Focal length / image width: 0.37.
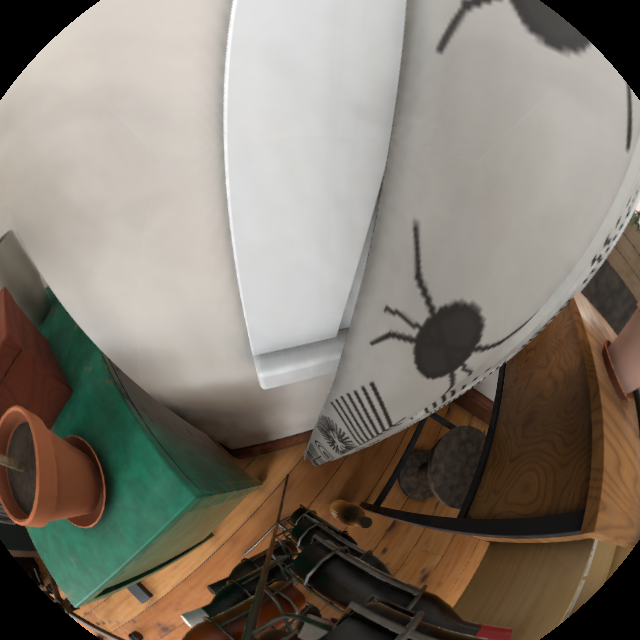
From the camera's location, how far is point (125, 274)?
115 mm

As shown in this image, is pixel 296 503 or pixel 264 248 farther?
pixel 296 503

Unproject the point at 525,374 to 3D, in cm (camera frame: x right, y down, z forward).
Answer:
(40.4, 10.7, 32.6)

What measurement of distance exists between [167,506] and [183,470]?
54 mm

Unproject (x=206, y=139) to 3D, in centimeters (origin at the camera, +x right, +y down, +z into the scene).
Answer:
(-5.5, -8.8, 8.0)

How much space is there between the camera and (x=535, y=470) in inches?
6.61

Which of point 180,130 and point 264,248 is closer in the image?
point 180,130

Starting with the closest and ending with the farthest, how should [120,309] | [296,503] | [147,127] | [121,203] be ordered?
1. [147,127]
2. [121,203]
3. [120,309]
4. [296,503]

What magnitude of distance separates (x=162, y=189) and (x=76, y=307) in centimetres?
12.0

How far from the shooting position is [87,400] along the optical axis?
186 millimetres

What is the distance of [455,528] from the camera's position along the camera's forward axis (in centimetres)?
21.8

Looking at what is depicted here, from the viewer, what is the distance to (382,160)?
109mm

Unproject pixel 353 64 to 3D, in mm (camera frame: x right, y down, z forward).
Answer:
(15, -118, 60)

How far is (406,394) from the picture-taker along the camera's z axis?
0.14m

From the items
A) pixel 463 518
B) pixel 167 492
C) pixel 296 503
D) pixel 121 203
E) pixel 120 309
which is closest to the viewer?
pixel 121 203

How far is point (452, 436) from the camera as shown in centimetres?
58.0

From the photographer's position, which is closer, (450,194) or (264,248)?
(450,194)

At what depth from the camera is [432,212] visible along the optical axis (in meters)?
0.07

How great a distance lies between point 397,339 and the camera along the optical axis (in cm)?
12.5

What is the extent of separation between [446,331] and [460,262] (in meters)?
0.03

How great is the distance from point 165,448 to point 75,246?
0.783 ft

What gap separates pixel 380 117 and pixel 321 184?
5.1 centimetres

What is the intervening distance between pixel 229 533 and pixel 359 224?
971 mm
